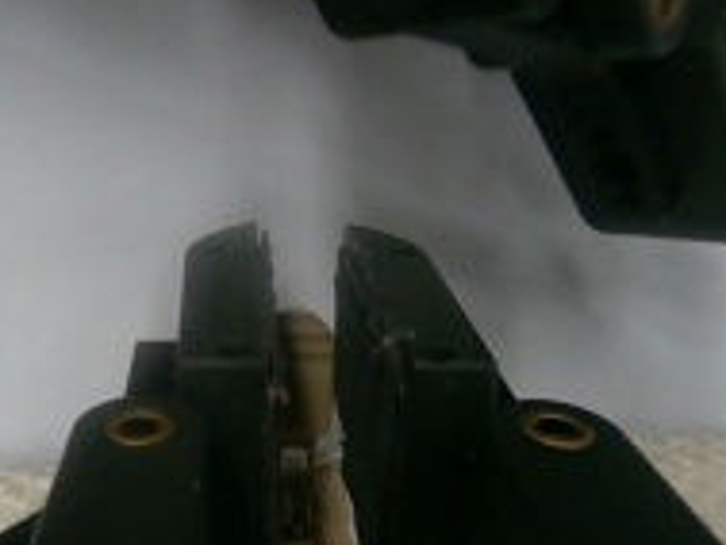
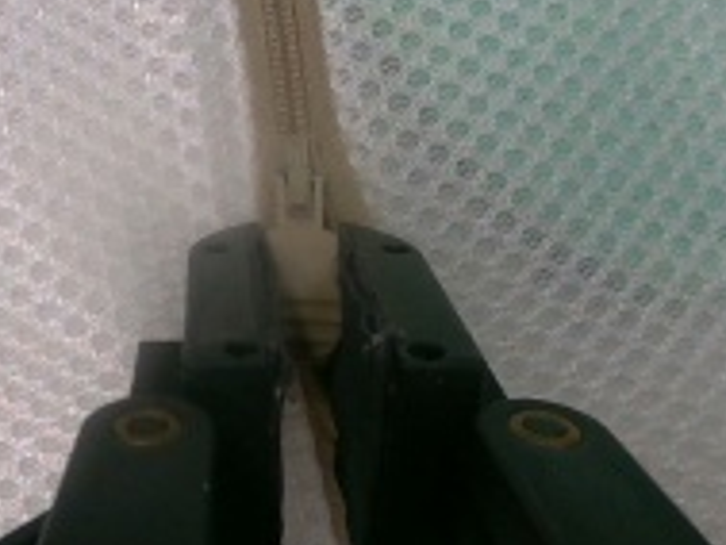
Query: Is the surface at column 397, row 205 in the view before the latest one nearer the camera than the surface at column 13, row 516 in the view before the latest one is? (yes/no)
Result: No
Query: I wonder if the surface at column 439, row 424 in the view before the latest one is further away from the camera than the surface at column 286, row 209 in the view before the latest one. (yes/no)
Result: No
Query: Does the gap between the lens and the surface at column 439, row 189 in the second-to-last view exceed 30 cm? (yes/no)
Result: No
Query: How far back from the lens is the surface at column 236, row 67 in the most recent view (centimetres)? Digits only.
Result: 10.7
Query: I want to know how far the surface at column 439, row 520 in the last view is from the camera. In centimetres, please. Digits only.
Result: 7.8
